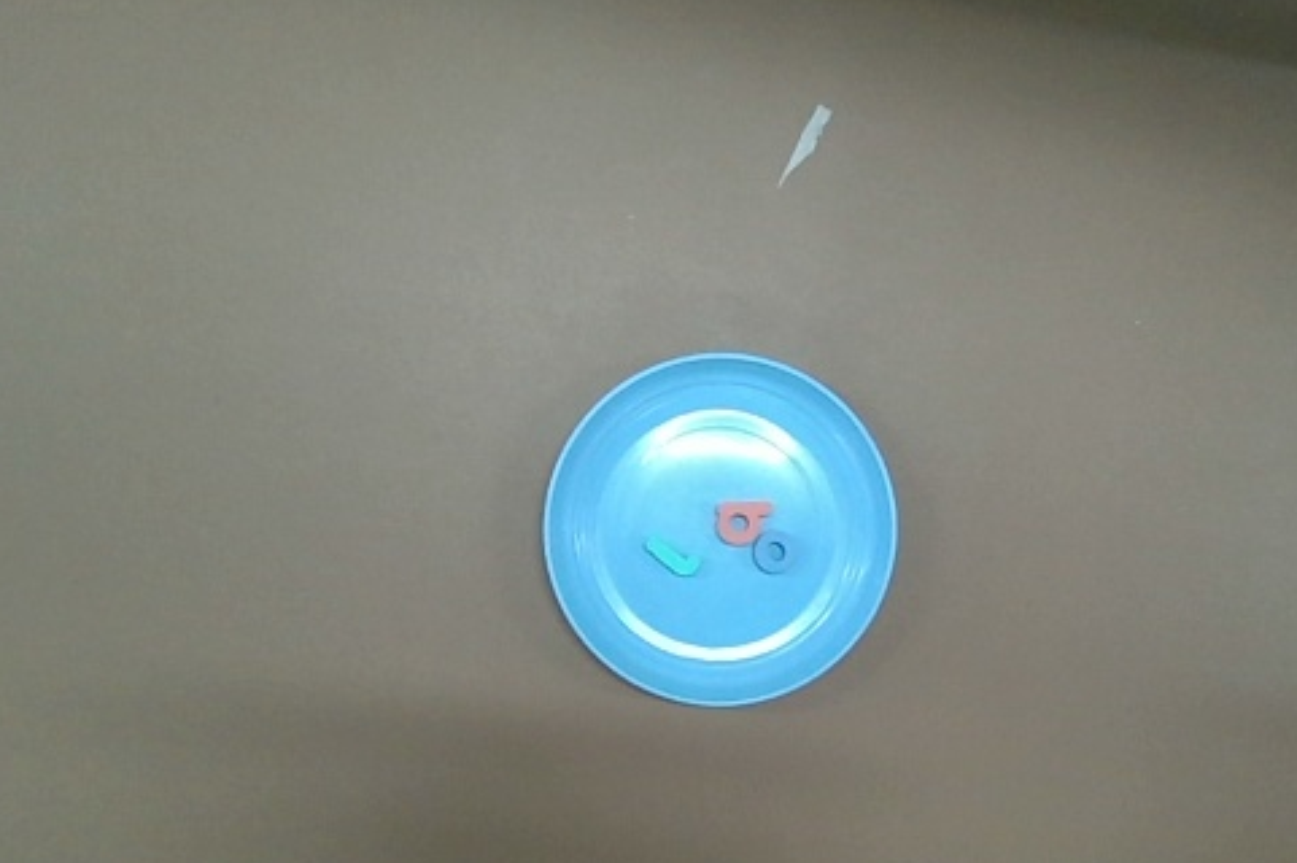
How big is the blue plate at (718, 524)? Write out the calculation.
True size ≈ 19.7 cm
Edges: (721, 354), (721, 705)
Size in pixels = 705 - 354 = 351 px
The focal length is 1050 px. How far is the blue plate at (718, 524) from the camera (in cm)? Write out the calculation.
Depth = focal length * true size / size in pixels = 1050 * 19.7 / 351 = 58.9 cm
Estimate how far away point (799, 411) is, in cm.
59.8
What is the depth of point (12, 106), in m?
0.56
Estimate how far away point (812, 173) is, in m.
0.61
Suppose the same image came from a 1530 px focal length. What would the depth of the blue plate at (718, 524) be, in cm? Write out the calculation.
Depth = focal length * true size / size in pixels = 1530 * 19.7 / 351 = 85.9 cm
